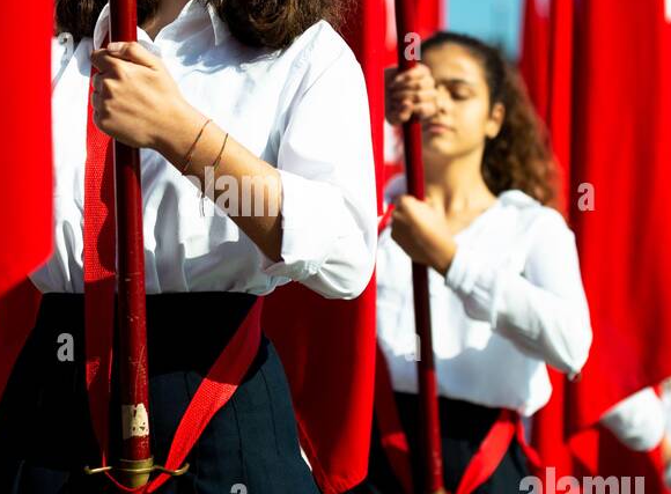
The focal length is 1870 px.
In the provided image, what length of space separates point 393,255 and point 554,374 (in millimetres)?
961

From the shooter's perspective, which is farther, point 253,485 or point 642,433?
point 642,433

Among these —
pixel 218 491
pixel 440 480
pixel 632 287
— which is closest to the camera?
pixel 218 491

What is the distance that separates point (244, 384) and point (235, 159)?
0.41 m

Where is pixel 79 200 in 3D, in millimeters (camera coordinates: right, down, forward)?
(-428, -77, 3111)

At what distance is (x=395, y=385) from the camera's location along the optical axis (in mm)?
5182

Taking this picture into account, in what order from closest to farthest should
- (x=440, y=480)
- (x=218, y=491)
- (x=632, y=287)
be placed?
(x=218, y=491)
(x=440, y=480)
(x=632, y=287)

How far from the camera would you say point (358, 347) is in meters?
4.36

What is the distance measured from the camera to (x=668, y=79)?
6.64 metres

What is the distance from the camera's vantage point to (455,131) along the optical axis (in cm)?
569

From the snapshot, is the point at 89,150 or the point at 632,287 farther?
the point at 632,287

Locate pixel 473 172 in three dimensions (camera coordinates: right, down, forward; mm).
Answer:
(423, -227, 5779)

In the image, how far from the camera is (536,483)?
539cm

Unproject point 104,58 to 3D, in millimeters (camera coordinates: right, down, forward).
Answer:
(-352, -288, 2844)

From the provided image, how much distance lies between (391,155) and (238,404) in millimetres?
3238

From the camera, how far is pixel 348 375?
4331mm

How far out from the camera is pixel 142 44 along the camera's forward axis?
2927mm

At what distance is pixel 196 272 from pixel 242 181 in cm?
25

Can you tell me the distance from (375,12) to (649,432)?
9.36ft

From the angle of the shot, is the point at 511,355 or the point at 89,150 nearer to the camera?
the point at 89,150

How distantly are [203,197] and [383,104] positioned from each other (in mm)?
1864

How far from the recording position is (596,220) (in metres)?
6.64

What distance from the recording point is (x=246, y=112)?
3087 mm
